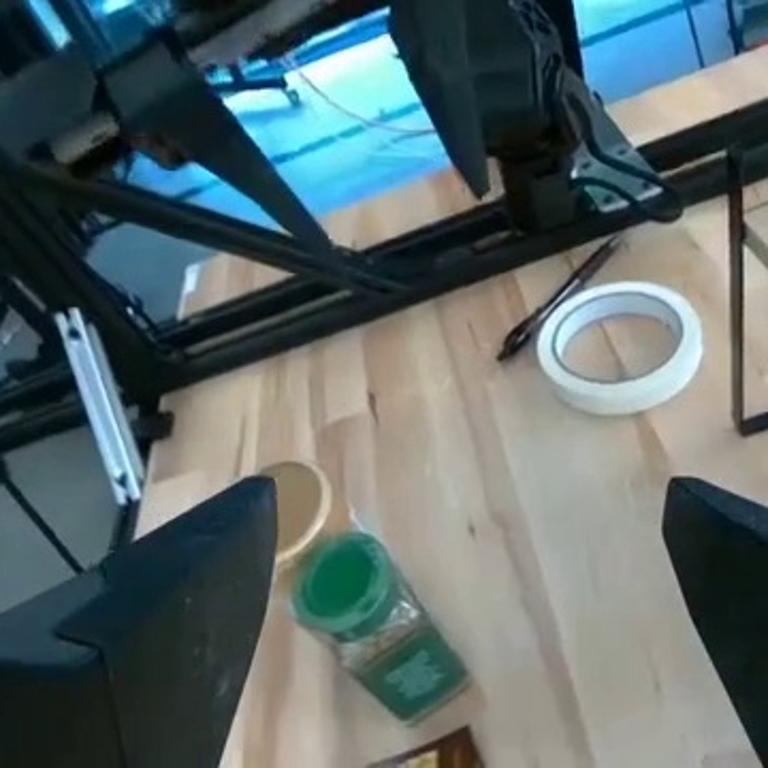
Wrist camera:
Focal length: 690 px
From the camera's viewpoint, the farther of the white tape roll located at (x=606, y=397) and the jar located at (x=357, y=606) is the white tape roll.
